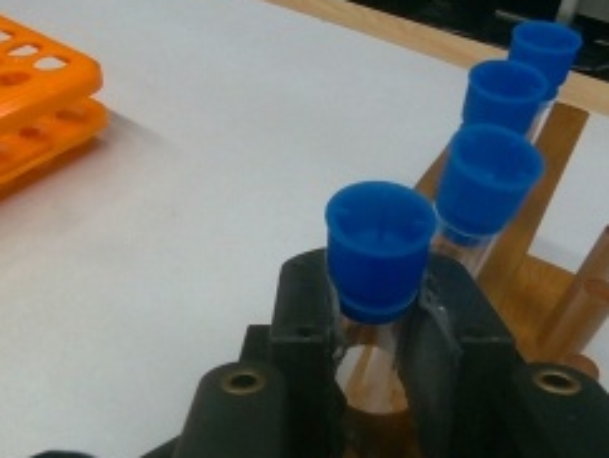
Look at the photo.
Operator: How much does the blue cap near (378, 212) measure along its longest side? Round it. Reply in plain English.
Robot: The maximum extent of the blue cap near (378, 212) is roughly 2 centimeters.
